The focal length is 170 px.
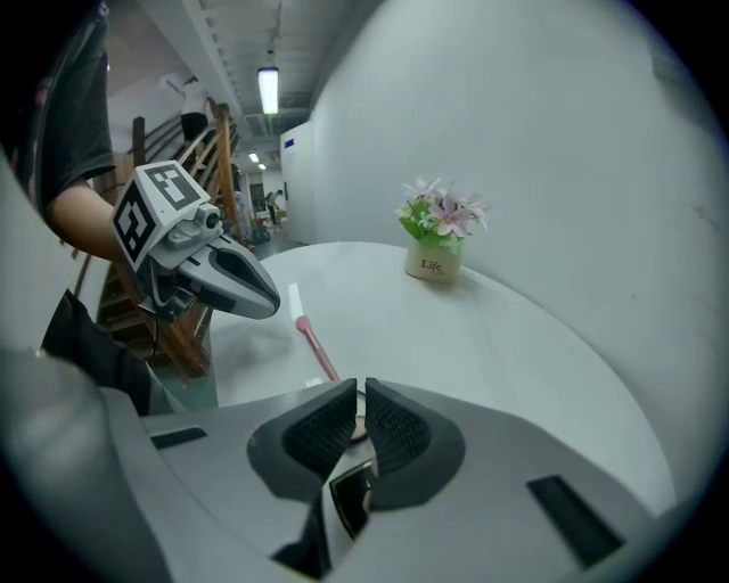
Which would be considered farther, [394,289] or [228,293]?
[394,289]

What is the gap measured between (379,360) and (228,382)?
0.17m

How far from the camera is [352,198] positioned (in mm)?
1132

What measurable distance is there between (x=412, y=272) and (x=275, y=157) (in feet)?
15.32

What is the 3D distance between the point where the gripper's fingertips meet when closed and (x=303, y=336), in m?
0.13

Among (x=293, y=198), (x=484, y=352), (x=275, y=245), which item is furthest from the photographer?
(x=275, y=245)

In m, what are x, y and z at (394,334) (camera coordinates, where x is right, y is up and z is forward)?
(0.042, -0.053, 0.225)

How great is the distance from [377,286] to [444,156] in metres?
0.47

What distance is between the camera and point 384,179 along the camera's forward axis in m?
0.73

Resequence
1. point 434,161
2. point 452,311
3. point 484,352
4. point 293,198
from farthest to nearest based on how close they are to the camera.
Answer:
point 293,198, point 434,161, point 452,311, point 484,352

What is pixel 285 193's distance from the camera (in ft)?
9.04

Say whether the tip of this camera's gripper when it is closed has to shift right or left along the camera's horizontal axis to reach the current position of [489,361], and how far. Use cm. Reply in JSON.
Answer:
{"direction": "right", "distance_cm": 16.6}

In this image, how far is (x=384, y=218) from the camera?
0.83 meters

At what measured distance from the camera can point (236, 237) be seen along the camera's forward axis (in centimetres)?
188.8

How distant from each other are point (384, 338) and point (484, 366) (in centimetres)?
13.1

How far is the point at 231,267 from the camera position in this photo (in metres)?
0.17

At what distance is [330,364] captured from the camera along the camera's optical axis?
0.601 feet

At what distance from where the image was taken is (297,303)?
0.911 feet

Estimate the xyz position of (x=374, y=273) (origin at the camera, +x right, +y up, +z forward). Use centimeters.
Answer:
(2.5, 4.5, 37.4)

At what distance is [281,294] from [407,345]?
233 mm

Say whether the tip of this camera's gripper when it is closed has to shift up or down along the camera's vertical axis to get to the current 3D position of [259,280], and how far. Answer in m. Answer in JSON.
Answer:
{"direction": "up", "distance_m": 0.069}

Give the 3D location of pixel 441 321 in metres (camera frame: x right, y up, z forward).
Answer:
(0.119, -0.041, 0.246)

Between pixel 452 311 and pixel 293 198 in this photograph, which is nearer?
pixel 452 311

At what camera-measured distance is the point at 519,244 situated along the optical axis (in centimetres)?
29.9

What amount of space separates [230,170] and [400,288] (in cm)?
280.8

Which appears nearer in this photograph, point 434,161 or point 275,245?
point 434,161

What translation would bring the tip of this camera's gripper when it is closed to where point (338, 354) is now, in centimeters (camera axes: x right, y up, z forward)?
(-2.1, -1.8, 8.9)
